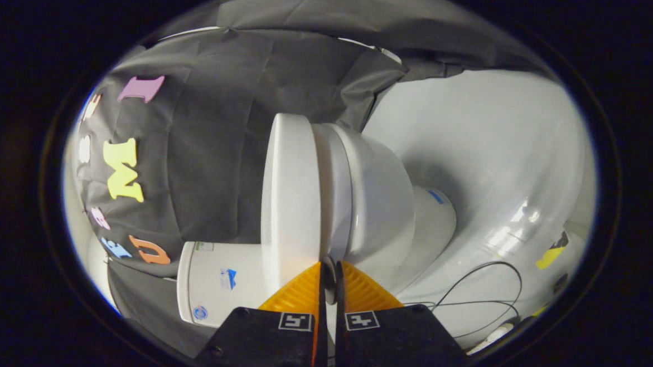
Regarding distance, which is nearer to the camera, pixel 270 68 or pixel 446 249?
pixel 446 249

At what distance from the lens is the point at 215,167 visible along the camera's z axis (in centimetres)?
80.2

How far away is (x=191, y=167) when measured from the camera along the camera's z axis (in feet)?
2.39

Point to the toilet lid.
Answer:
(290, 195)

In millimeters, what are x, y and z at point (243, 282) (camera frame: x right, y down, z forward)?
(-244, 322, 402)

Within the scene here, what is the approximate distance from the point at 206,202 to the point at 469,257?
1.17 meters

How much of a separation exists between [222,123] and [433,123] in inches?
35.28

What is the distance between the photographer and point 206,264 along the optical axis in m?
0.41

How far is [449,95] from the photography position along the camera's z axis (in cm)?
42.5

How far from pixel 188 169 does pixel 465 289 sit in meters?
1.21

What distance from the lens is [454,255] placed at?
0.33m

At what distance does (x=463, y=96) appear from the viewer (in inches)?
14.66

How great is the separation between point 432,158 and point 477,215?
0.25 metres

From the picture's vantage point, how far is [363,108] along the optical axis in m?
0.87

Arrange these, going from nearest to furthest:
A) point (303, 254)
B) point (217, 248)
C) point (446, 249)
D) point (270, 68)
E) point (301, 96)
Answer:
1. point (303, 254)
2. point (446, 249)
3. point (217, 248)
4. point (270, 68)
5. point (301, 96)

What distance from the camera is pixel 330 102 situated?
0.87 meters

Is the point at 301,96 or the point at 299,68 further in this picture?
the point at 301,96

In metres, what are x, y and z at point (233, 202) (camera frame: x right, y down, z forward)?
(-0.540, 0.119, 0.935)

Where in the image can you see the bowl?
(377,206)
